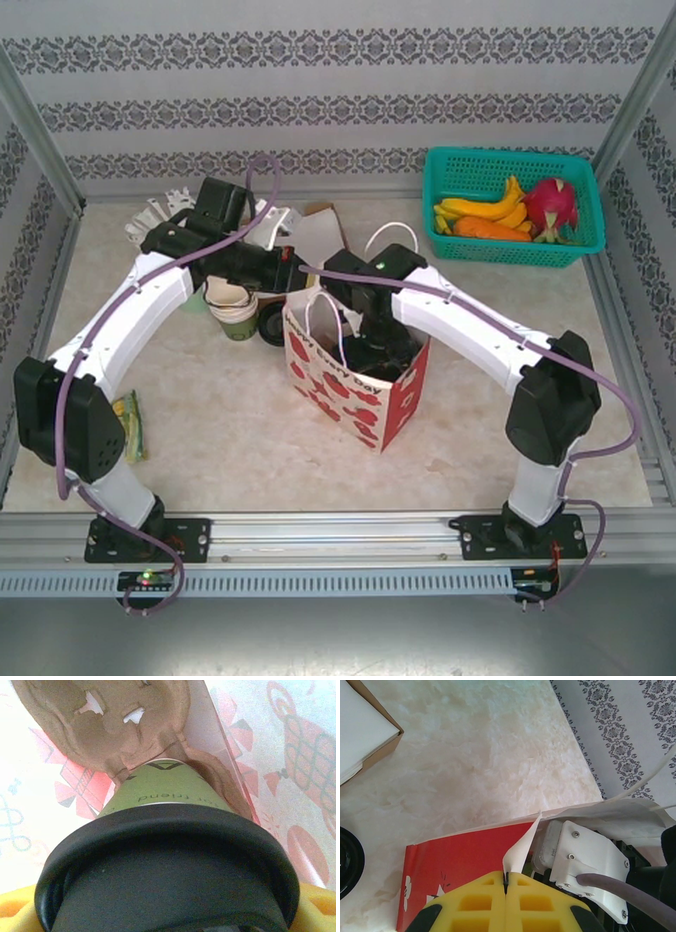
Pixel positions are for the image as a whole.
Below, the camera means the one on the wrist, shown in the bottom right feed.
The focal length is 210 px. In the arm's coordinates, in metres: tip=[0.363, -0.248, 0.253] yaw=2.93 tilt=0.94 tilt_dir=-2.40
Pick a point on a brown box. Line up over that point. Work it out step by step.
Brown box: at (366, 732)
Going straight down, the gripper lands at: (394, 869)
Error right in the picture ~ -0.062 m
Error up in the picture ~ 0.153 m
Picture right, in the arm's axes = (cos(yaw), sin(yaw)) = (cos(2.93), sin(2.93)) = (-0.978, 0.210)
Picture up, in the arm's axes = (-sin(yaw), cos(yaw)) = (-0.210, -0.978)
Move = error right * picture right + error up * picture up = -0.062 * (-0.978, 0.210) + 0.153 * (-0.210, -0.978) = (0.029, -0.163) m
Target = tip + move = (0.363, -0.248) + (0.029, -0.163) = (0.392, -0.411) m
Length of the move = sqrt(0.029**2 + (-0.163)**2) = 0.166 m
Lined up already (within 0.02 m)? 0.166 >= 0.02, so no
